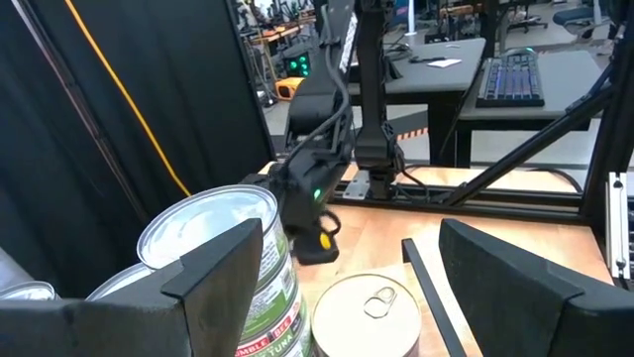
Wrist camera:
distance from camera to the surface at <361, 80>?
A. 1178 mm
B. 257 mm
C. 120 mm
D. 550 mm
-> D
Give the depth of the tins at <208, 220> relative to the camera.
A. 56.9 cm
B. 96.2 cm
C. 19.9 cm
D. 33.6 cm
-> C
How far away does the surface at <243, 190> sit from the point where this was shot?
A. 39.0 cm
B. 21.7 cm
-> B
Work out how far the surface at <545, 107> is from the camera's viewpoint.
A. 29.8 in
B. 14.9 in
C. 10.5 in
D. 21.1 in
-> A
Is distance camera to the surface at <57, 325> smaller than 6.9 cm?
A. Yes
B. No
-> A
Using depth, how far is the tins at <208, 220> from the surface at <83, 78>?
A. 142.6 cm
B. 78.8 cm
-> A
